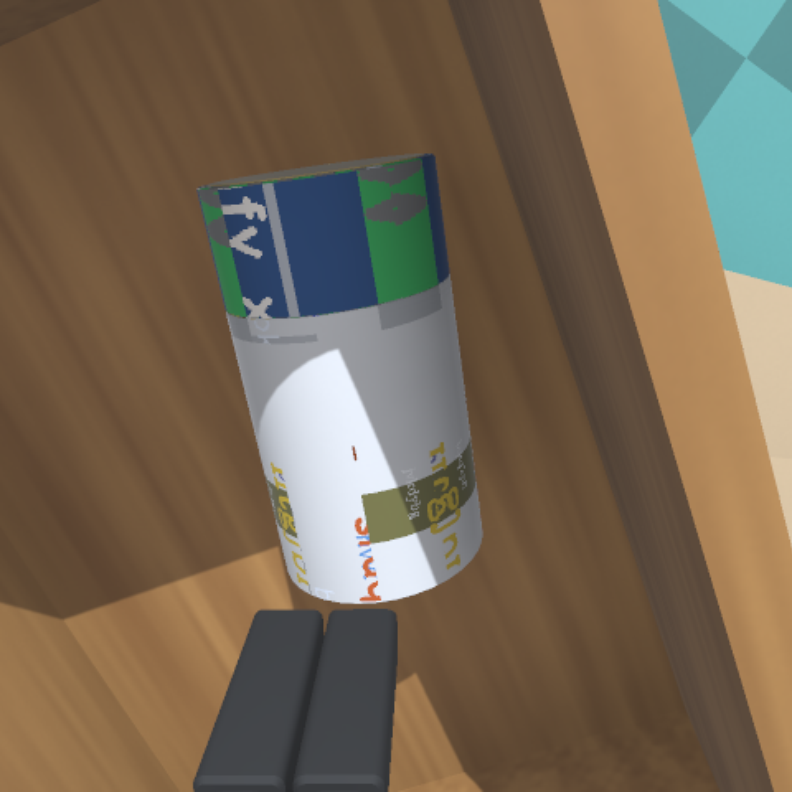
In the gripper's own frame, where vertically is the battery compared with the gripper's line of pointing?
Up: 0.027 m.
Forward gap along the approach axis between gripper tips and the battery?
0.018 m.
find the forward offset of the bin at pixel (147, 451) from the fingertips along the gripper's axis
0.051 m.
Am I to the right of the bin, meaning I should slide left? True or false?
True.
Is the gripper more to the left than the spot at pixel (190, 687) is? True or false?
False.
The spot at pixel (294, 306): does the gripper go up or down in its camera picture to point straight at it?
Up.
Please estimate how far the spot at pixel (294, 306) lies ahead of the gripper tips along its pointing axis.
0.018 m.
